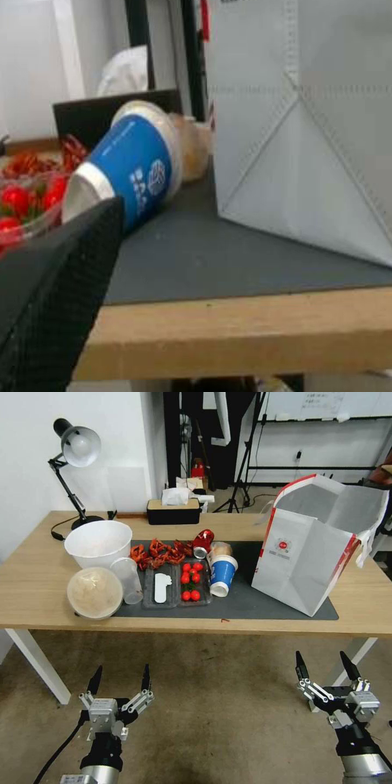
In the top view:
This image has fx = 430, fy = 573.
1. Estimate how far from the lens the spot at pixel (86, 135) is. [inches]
Approximately 32.9 in.
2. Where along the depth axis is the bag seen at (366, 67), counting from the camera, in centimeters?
25.2 cm, roughly.
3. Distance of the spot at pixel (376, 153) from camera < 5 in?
no
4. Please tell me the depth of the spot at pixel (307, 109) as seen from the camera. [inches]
Maybe 11.6 in.
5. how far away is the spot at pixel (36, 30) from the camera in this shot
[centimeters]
Approximately 89.9 cm.
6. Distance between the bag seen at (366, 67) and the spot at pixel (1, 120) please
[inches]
About 35.8 in.
